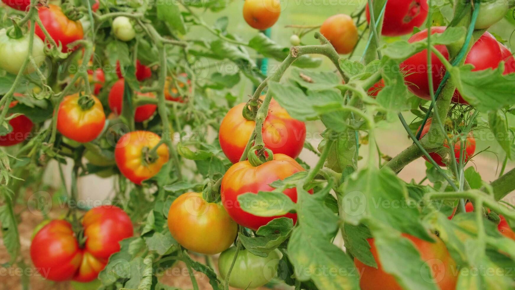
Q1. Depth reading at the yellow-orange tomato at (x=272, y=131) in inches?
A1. Approximately 13 in.

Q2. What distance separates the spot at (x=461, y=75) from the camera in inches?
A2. I'd estimate 9 in.

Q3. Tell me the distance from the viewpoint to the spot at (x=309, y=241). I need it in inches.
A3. 9 in.

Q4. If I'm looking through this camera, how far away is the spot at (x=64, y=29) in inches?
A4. About 18 in.

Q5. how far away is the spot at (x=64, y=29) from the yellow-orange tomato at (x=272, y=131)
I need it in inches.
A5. approx 11 in

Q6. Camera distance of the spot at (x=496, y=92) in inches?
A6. That's 9 in.

